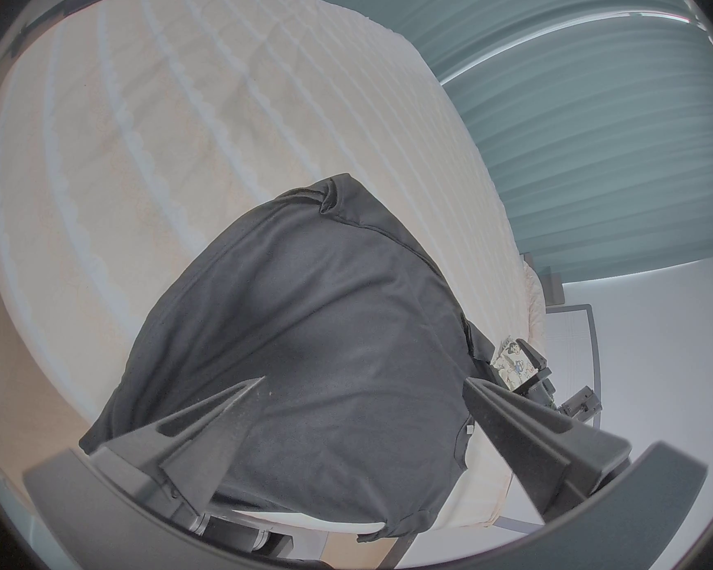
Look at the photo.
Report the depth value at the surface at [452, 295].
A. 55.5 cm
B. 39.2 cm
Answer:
B
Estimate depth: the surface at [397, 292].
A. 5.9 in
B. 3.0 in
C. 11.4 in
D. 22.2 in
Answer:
C
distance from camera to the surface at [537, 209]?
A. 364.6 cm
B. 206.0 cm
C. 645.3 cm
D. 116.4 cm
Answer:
D
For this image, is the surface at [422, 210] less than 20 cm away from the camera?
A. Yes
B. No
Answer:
B
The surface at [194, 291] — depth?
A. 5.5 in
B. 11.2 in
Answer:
A
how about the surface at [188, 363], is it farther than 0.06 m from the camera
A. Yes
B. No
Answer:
A
